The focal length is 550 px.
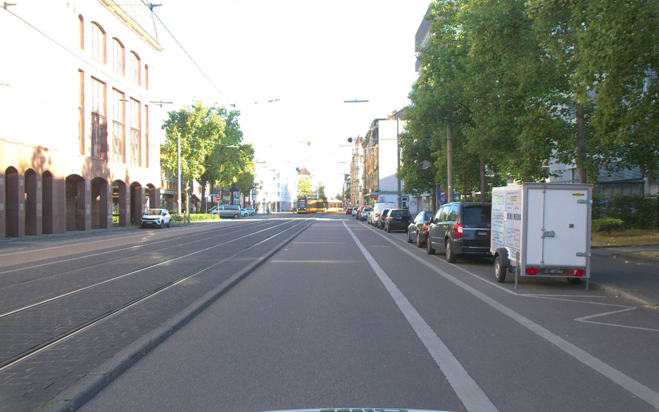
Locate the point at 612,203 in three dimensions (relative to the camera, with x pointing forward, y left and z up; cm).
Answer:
(2789, -1396, -6)

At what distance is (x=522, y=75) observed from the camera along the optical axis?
2056 centimetres

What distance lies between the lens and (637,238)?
70.3 ft

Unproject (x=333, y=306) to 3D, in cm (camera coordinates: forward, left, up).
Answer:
(867, 2, -154)

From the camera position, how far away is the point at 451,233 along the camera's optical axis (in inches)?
626

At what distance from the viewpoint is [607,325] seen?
7.53 m

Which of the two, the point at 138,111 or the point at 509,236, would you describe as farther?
the point at 138,111

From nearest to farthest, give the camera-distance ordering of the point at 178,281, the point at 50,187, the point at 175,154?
the point at 178,281 → the point at 50,187 → the point at 175,154

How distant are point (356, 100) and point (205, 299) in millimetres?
29594

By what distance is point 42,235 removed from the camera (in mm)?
32689

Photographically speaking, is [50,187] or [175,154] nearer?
[50,187]

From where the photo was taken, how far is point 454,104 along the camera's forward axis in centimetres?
3318

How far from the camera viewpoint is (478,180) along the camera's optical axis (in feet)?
127

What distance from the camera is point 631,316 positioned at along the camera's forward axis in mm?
8274

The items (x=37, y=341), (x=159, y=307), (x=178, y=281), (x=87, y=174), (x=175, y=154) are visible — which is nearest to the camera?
(x=37, y=341)

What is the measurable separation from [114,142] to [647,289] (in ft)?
133

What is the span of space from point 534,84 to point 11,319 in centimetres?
1859

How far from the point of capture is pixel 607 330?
725 cm

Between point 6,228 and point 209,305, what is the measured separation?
2485 centimetres

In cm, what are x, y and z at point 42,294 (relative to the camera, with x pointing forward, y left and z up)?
(962, 508, -152)

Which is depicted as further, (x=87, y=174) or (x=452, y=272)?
(x=87, y=174)

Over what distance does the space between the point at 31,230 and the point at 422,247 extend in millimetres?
22551

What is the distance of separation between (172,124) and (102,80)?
116 ft
